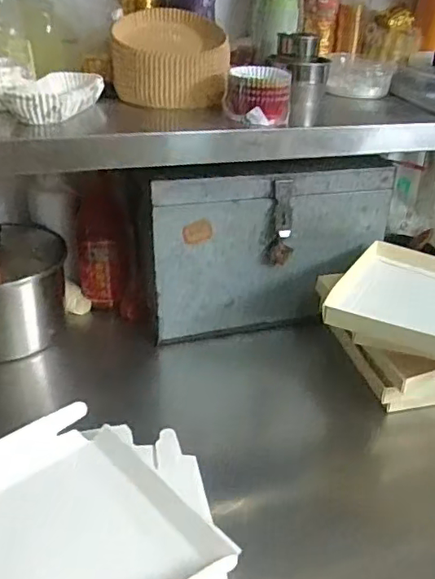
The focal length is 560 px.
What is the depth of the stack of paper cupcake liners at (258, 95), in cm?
67.8
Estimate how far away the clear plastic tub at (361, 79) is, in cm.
87.3
